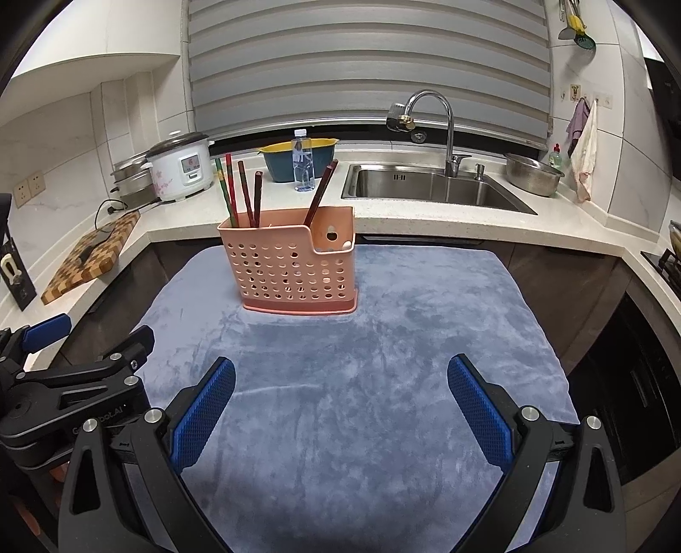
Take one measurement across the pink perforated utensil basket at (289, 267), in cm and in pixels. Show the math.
Actual size ≈ 15.5 cm
Opposite edges: (285, 209), (290, 314)
Size in pixels = √((290 - 285)² + (314 - 209)²) = 105 px
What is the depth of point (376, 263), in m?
0.488
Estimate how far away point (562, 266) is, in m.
0.568
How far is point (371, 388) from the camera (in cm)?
28.0
